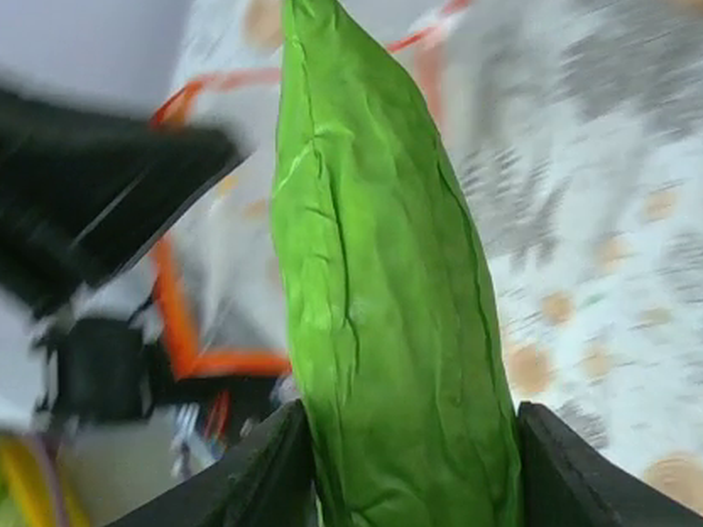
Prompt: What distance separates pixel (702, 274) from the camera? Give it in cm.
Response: 32.9 cm

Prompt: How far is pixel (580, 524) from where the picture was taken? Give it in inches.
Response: 3.3 in

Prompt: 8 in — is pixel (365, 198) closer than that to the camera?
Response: yes

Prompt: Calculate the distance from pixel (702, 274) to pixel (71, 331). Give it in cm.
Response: 43.6 cm

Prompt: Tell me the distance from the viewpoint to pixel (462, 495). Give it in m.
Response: 0.121 m

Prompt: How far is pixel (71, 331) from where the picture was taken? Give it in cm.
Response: 55.6 cm

